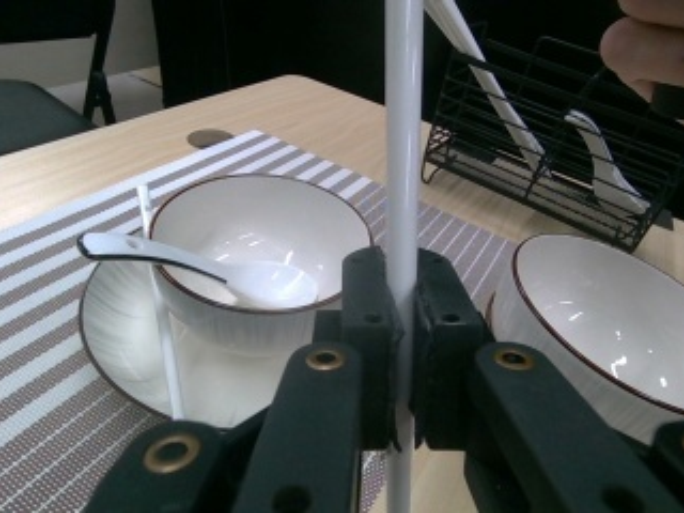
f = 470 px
The white chopstick at (x=402, y=161) and the spot at pixel (x=625, y=313): which one is nearer to the camera? Answer: The white chopstick at (x=402, y=161), I think.
The spot at pixel (x=73, y=65) and the spot at pixel (x=167, y=144): which one is nearer to the camera? Answer: The spot at pixel (x=167, y=144), I think.
The spot at pixel (x=580, y=103) and the spot at pixel (x=214, y=67): which one is nearer to the camera? Answer: The spot at pixel (x=580, y=103), I think.
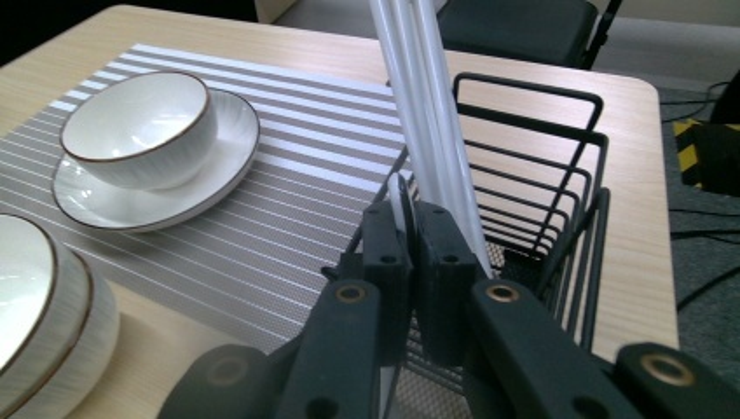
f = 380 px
The spot at pixel (x=707, y=68) and the spot at pixel (x=596, y=184): which one is nearer to the camera? Answer: The spot at pixel (x=596, y=184), I think.
The spot at pixel (x=730, y=145) and the spot at pixel (x=501, y=261): which one is nearer to the camera? Answer: The spot at pixel (x=501, y=261), I think.
The spot at pixel (x=344, y=116) and the spot at pixel (x=185, y=322): which one is nearer to the camera? Answer: The spot at pixel (x=185, y=322), I think.
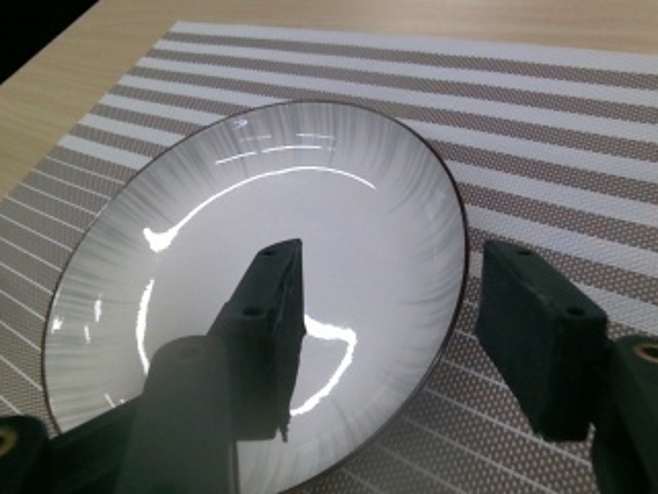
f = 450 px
The spot at pixel (x=383, y=387) and the spot at pixel (x=321, y=280): which one is nearer to the camera? Answer: The spot at pixel (x=383, y=387), I think.
The striped placemat at (x=619, y=155) and the spot at pixel (x=430, y=50): which one is nearer to the camera? Answer: The striped placemat at (x=619, y=155), I think.
The spot at pixel (x=379, y=95) and the spot at pixel (x=101, y=355): which one is nearer to the camera? Answer: The spot at pixel (x=101, y=355), I think.
